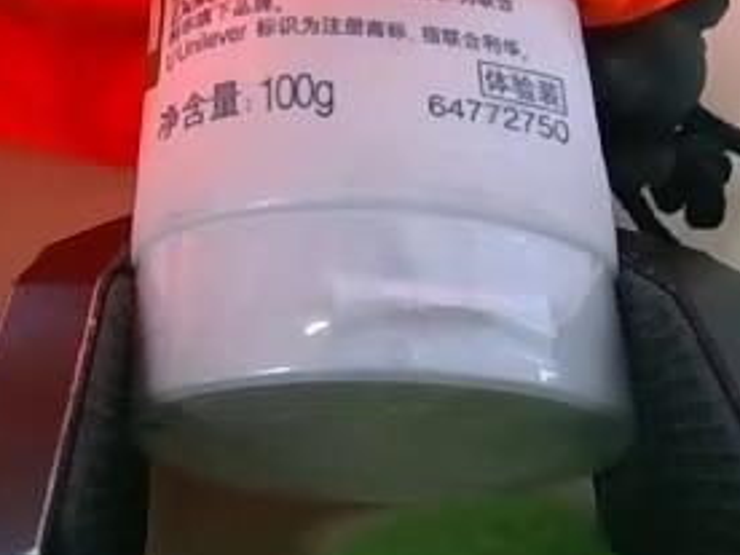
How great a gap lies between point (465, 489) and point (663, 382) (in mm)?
18

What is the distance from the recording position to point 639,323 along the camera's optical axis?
0.077m

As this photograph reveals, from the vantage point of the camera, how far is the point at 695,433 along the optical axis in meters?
0.069

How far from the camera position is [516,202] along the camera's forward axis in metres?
0.075

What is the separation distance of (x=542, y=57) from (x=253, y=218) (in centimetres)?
2.7

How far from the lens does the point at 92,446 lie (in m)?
0.063

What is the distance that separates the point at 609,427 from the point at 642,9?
0.132 ft

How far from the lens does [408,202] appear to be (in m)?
0.073

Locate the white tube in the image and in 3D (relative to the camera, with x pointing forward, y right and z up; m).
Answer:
(371, 269), at (0.070, 0.000, 0.001)

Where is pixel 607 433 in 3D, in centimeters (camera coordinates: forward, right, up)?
(7.6, 1.6, -1.1)

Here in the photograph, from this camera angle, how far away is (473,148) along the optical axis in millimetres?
75

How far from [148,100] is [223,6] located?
0.010 metres

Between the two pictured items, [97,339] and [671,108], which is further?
[671,108]

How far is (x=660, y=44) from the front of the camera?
9.9cm

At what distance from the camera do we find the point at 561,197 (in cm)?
7.8

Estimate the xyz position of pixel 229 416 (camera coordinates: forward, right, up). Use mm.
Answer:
(72, -10, -9)
